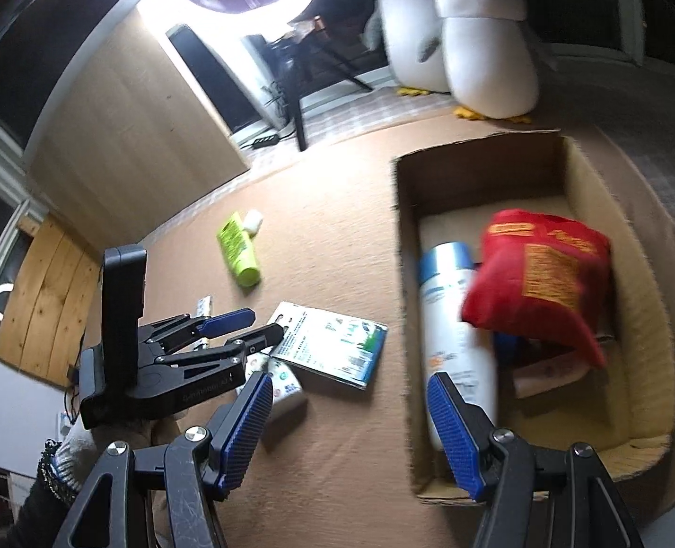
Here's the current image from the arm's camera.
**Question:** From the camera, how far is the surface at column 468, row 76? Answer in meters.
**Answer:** 0.261 m

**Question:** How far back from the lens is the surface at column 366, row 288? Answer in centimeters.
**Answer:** 26.3 cm

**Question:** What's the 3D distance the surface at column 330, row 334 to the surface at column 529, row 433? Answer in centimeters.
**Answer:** 17.4 cm

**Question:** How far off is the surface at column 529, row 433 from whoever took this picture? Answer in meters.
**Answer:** 0.142 m

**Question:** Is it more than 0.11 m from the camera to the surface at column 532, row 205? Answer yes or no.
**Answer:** yes

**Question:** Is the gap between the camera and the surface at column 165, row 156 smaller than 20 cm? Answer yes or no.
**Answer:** no

